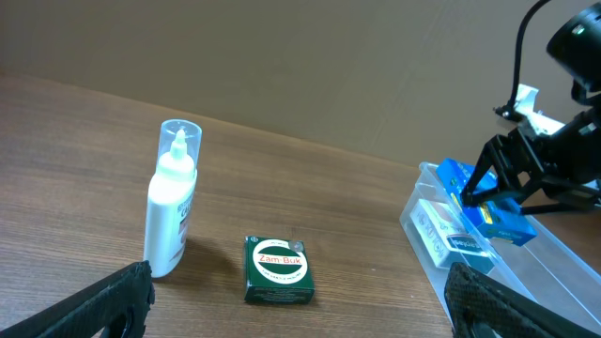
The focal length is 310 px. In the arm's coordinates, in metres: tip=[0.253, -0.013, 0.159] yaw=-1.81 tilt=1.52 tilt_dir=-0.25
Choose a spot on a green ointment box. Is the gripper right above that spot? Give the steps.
Green ointment box: at (280, 284)
Where the gripper would land: below the picture
Gap right in the picture ~ 0.025 m
Gap up in the picture ~ 0.125 m
Picture right, in the arm's axes = (cos(yaw), sin(yaw)) = (cos(-1.81), sin(-1.81)) = (-0.237, -0.972)
Picture up, in the arm's axes = (-sin(yaw), cos(yaw)) = (0.972, -0.237)
Move = gap right * picture right + gap up * picture up = 0.025 * (-0.237, -0.972) + 0.125 * (0.972, -0.237) = (0.116, -0.054) m
New position = tip + move = (0.253, -0.013) + (0.116, -0.054) = (0.369, -0.067) m
Length of the move = sqrt(0.116**2 + (-0.054)**2) = 0.128 m
Lined up (within 0.02 m)? 0.128 >= 0.02, so no
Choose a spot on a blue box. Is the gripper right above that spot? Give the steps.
Blue box: at (495, 217)
Where the gripper would land: below the picture
Gap right in the picture ~ 0.262 m
Gap up in the picture ~ 0.221 m
Picture right, in the arm's axes = (cos(yaw), sin(yaw)) = (cos(-1.81), sin(-1.81)) = (-0.237, -0.972)
Picture up, in the arm's axes = (-sin(yaw), cos(yaw)) = (0.972, -0.237)
Move = gap right * picture right + gap up * picture up = 0.262 * (-0.237, -0.972) + 0.221 * (0.972, -0.237) = (0.153, -0.307) m
New position = tip + move = (0.253, -0.013) + (0.153, -0.307) = (0.406, -0.320) m
Length of the move = sqrt(0.153**2 + (-0.307)**2) = 0.343 m
Lined up (within 0.02 m)? 0.343 >= 0.02, so no
